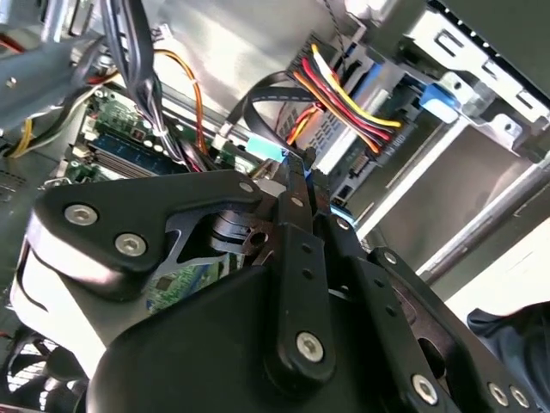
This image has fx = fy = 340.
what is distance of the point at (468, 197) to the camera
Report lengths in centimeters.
The point at (468, 197) sits about 20.9 cm away.
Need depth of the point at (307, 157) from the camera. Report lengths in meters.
I'd say 0.167 m.
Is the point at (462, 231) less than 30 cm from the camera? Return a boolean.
true
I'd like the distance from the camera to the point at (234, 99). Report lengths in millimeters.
The camera is 301 mm from the point at (234, 99).
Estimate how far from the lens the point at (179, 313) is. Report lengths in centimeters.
6.5 cm, roughly.
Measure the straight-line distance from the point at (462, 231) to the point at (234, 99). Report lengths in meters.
That's roughly 0.211 m.
